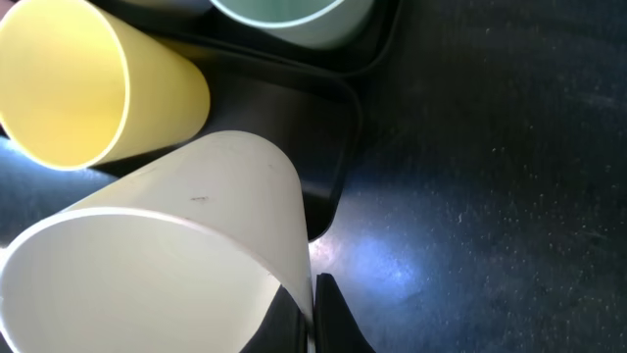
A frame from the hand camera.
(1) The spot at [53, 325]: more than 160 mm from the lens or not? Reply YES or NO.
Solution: NO.
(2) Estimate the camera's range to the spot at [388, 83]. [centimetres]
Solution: 17.7 cm.
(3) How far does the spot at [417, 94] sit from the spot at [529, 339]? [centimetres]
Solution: 15.4 cm.
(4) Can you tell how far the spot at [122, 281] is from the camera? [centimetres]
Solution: 10.4 cm.
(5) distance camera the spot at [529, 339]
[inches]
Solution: 7.2 in.
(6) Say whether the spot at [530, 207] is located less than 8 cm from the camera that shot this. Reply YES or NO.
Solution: NO.
